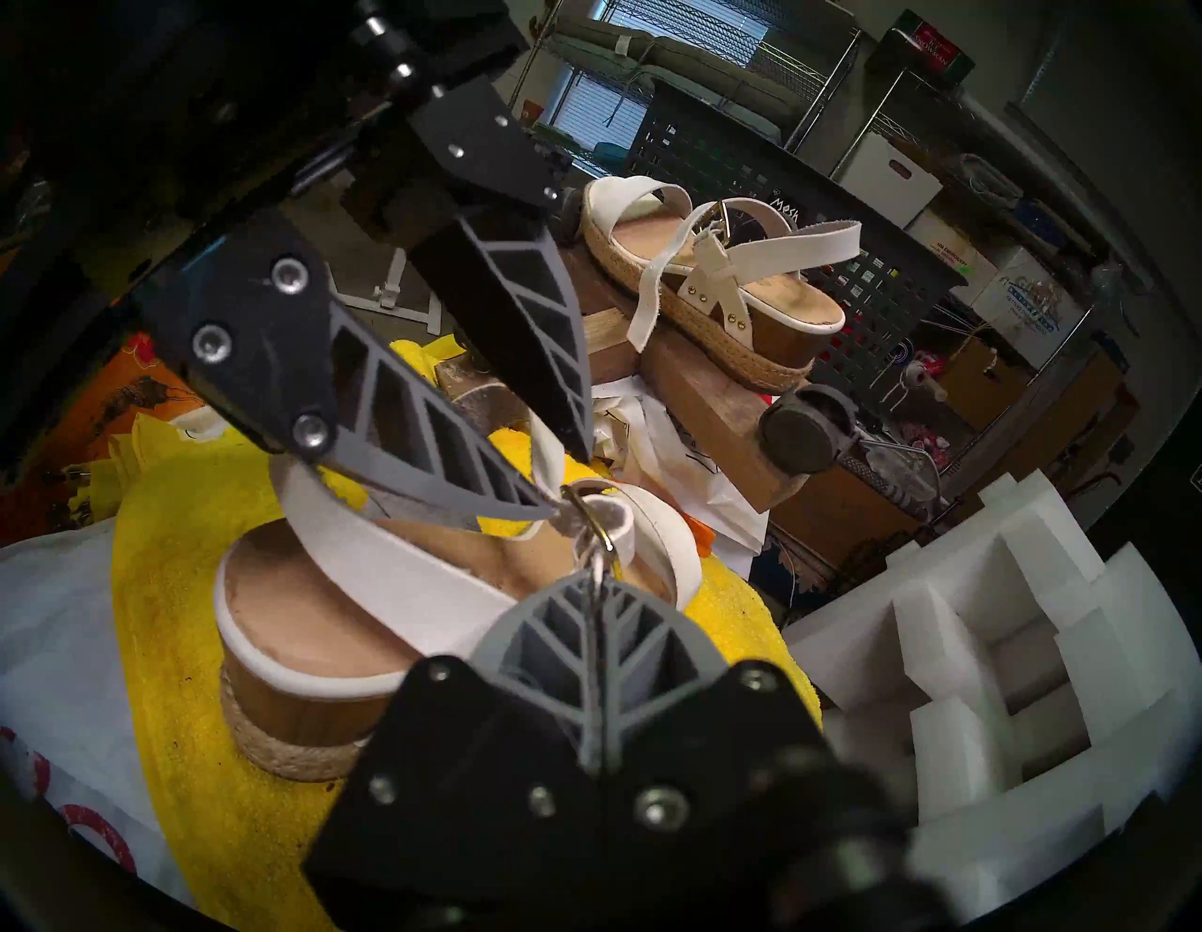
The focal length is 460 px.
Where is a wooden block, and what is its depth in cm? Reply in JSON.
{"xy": [715, 409], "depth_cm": 29.5}
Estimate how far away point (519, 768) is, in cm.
5.4
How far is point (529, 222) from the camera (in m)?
0.132
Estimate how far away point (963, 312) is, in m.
1.609
